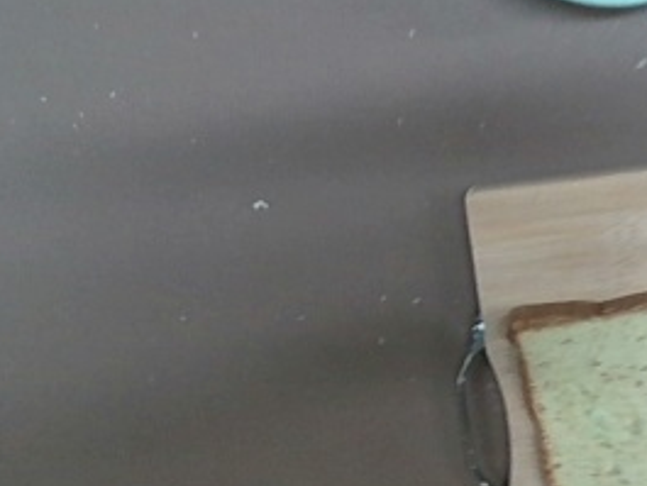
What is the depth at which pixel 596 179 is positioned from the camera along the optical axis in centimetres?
41.4

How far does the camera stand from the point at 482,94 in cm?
42.5

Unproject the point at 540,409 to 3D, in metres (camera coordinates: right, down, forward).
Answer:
(0.101, 0.078, 0.430)

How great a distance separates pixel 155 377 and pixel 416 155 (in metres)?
0.180

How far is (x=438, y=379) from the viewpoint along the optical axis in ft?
1.527

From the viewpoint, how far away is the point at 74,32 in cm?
46.5

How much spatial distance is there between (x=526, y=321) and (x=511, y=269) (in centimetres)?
2.7

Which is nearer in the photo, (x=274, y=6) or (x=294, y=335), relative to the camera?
(x=274, y=6)

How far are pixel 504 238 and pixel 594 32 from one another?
3.91 inches

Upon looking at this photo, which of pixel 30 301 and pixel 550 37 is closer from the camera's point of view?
pixel 550 37

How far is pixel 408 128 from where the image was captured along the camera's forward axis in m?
0.438

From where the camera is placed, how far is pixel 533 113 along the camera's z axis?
0.422 meters

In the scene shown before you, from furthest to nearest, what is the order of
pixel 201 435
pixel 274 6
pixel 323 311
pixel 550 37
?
pixel 201 435 > pixel 323 311 > pixel 274 6 > pixel 550 37

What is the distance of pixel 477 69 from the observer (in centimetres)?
42.3

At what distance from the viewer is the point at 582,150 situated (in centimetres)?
42.0

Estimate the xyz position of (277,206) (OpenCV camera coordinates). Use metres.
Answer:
(-0.020, -0.017, 0.463)

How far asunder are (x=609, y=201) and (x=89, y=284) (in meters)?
0.260

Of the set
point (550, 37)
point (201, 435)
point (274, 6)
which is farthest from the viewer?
point (201, 435)

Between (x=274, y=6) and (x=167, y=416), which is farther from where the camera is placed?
(x=167, y=416)

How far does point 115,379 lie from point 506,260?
0.703 feet

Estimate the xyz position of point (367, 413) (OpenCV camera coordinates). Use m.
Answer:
(0.023, 0.087, 0.479)

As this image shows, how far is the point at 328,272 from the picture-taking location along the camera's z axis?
0.465 meters

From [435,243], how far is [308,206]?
0.063 metres
